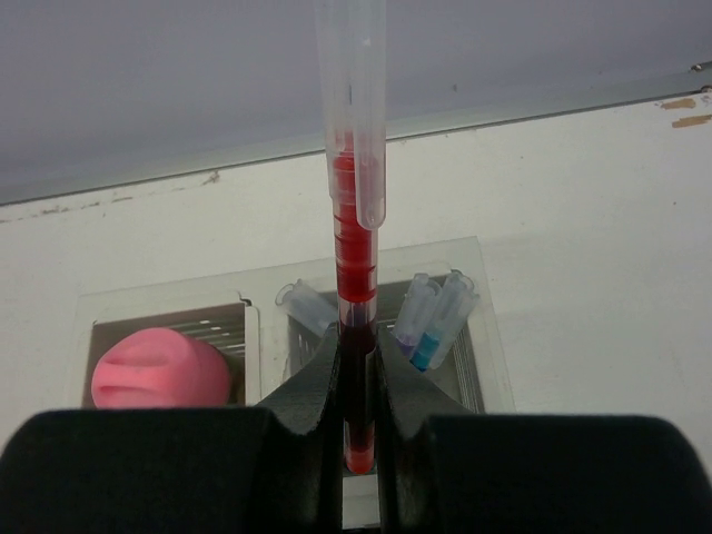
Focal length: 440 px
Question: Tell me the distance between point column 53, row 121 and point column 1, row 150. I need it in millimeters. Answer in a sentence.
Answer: I get 72 mm.

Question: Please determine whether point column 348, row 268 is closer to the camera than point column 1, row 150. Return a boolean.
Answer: True

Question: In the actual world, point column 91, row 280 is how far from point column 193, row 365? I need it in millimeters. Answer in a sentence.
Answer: I'd say 259 mm.

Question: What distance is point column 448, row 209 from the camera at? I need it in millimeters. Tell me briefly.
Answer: About 346 mm from the camera.

